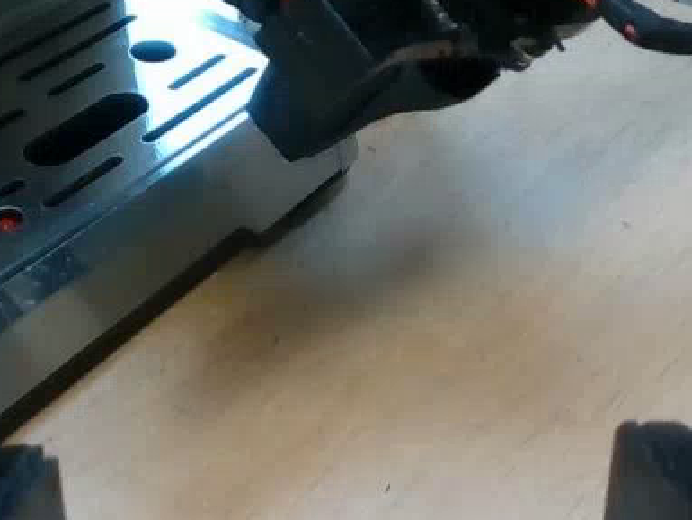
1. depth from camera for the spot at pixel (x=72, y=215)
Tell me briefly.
Looks like 35.7 centimetres.
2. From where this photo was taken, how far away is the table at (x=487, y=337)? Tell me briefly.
41.3 centimetres.
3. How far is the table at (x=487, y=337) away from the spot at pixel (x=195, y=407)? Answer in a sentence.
That's roughly 11.5 centimetres.
